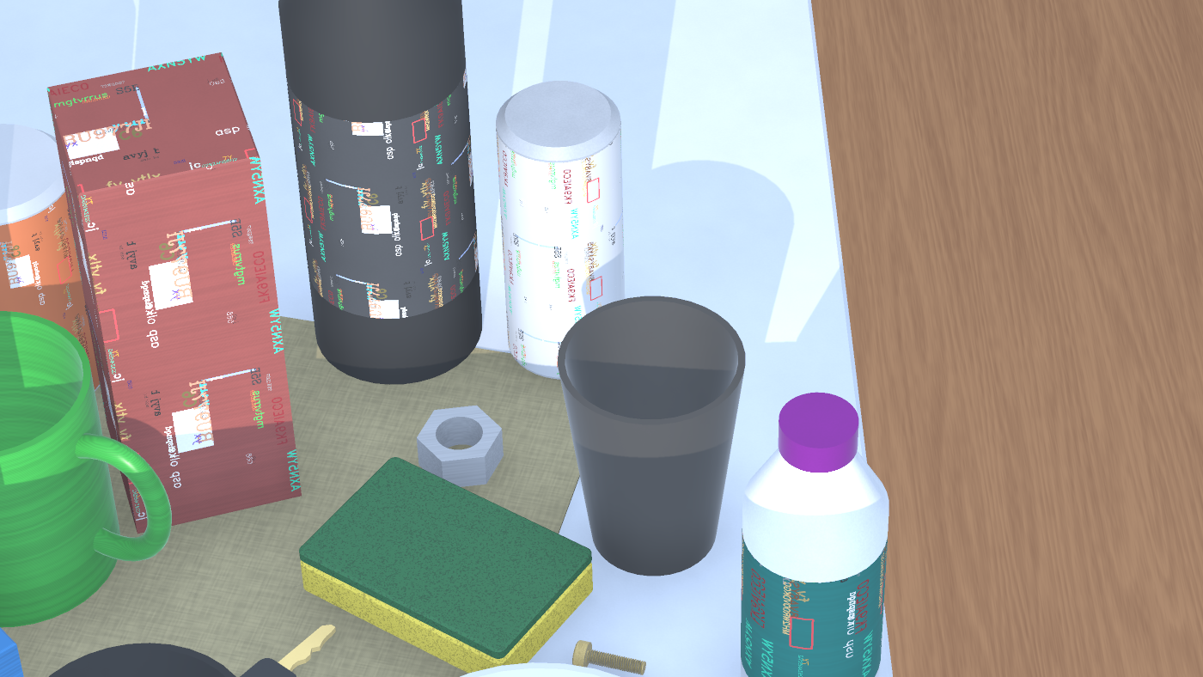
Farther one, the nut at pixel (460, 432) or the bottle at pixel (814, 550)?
nut
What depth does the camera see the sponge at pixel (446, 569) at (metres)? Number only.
1.29
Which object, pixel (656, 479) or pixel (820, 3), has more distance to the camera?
pixel (820, 3)
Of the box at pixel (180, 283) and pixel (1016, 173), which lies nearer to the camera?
box at pixel (180, 283)
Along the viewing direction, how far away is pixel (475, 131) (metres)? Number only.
1.54
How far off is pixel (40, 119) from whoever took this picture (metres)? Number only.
1.56
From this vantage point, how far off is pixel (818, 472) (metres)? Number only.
1.18
